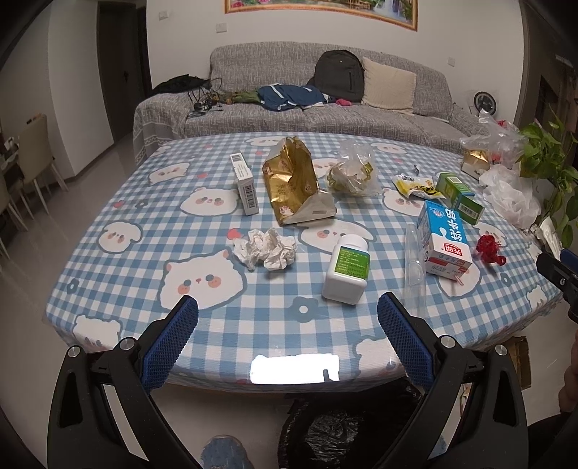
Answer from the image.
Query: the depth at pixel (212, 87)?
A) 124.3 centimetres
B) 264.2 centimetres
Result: A
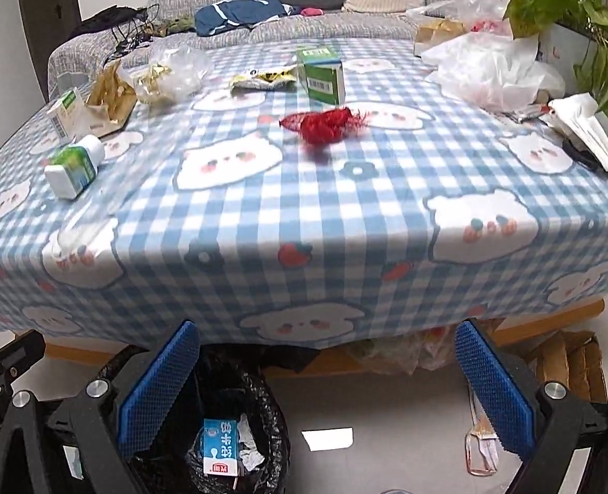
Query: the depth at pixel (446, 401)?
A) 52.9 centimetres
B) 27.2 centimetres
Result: A
